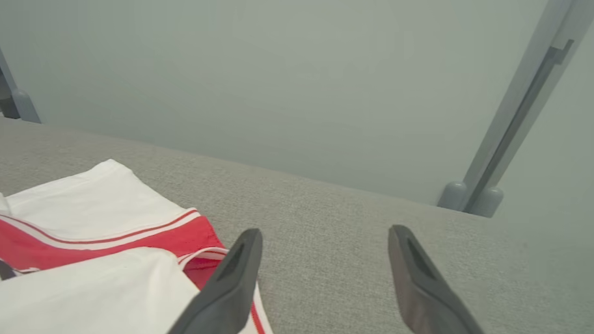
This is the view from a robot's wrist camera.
Operator: For this image, determine the depth of the spot at column 123, row 186.
Robot: Around 26.9 centimeters.
Operator: Give the depth of the spot at column 507, row 232 relative to the camera.
Robot: 26.1 centimeters.
Operator: How far away does the spot at column 7, row 134 sit from the point where this was shot?
Robot: The camera is 34.1 centimeters from the spot at column 7, row 134.
Operator: camera-to-spot at column 113, row 149 minus camera-to-spot at column 564, row 287?
Robot: The spot at column 113, row 149 is farther by 11.2 centimeters.
